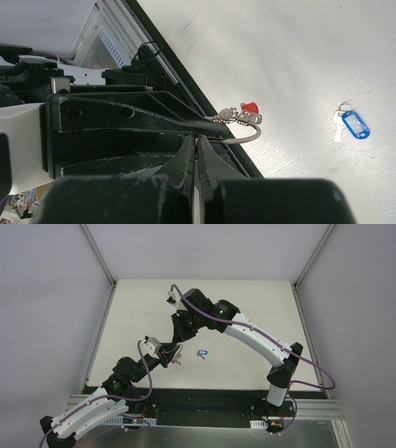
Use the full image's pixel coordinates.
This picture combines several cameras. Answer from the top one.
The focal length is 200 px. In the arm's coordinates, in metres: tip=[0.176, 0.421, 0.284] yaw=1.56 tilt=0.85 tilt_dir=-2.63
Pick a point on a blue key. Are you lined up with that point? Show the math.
Blue key: at (355, 124)
Going straight down, the gripper lands at: (267, 102)
Offset right in the picture ≈ 0.135 m
Offset up in the picture ≈ -0.029 m
Picture right, in the arm's axes = (cos(yaw), sin(yaw)) = (cos(1.56), sin(1.56)) = (0.011, 1.000)
Picture up, in the arm's axes = (-sin(yaw), cos(yaw)) = (-1.000, 0.011)
Move = offset right × picture right + offset up × picture up = 0.135 × (0.011, 1.000) + (-0.029) × (-1.000, 0.011) = (0.030, 0.135) m
Target = tip + move = (0.176, 0.421) + (0.030, 0.135) = (0.206, 0.556) m
Length of the move = √(0.030² + 0.135²) = 0.138 m
Lined up (within 0.02 m)? 0.138 ≥ 0.02, so no
